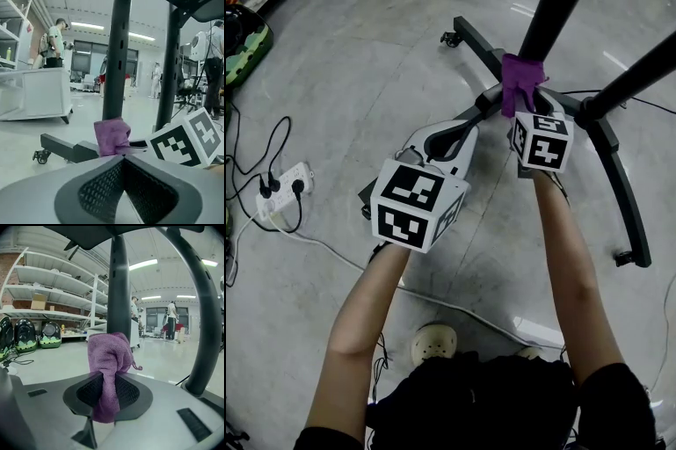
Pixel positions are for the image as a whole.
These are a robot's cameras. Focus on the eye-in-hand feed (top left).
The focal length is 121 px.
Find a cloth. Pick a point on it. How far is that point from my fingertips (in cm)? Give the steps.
Where the fingertips would meet: at (128, 152), depth ≈ 11.0 cm
Cloth: at (112, 135), depth ≈ 26.7 cm
Ahead = object depth - fingertip depth = 26.7 - 11.0 = 15.7 cm
Right of the fingertips ≈ -2.6 cm
Down from the fingertips ≈ 3.5 cm
Total distance = √(ahead² + right² + down²) = √(15.7² + (-2.6)² + 3.5²) = 16.3 cm
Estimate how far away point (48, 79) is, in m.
0.808
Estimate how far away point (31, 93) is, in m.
0.779
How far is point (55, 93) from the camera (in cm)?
83.0
